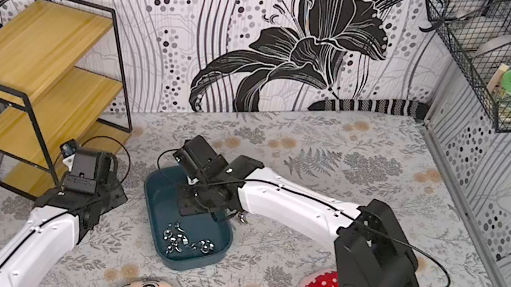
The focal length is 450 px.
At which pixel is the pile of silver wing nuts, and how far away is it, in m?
(175, 240), 0.979 m
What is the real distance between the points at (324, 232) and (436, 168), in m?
0.71
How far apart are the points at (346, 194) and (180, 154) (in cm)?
50.0
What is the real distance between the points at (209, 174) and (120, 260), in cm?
34.5
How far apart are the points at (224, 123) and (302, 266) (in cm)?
44.9
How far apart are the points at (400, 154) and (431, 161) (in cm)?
7.4
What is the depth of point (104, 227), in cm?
101.9
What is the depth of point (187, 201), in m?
0.86
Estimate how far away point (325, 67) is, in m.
1.17
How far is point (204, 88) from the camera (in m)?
1.22
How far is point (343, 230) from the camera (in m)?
0.56
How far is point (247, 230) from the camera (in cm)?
100.8
